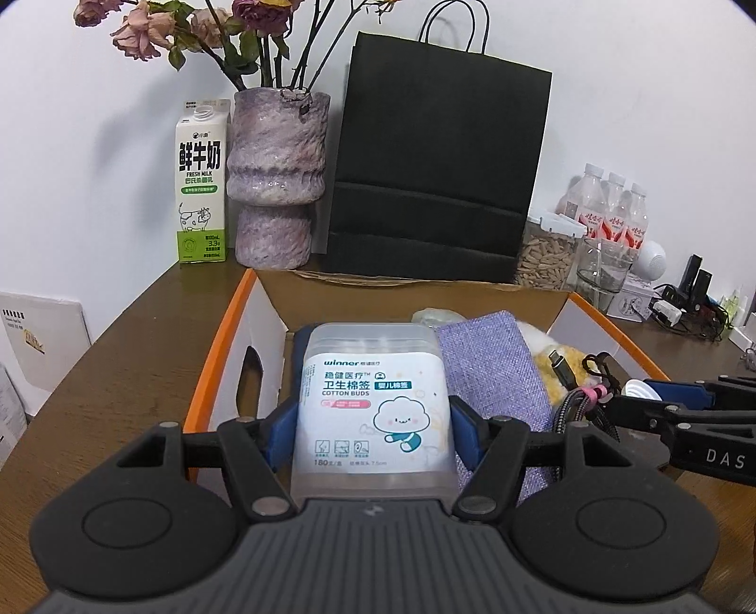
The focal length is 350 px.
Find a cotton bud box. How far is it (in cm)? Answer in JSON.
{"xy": [371, 402], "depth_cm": 12.9}
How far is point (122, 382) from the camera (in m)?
0.24
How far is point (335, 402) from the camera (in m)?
0.13
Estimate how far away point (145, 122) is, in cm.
43.7
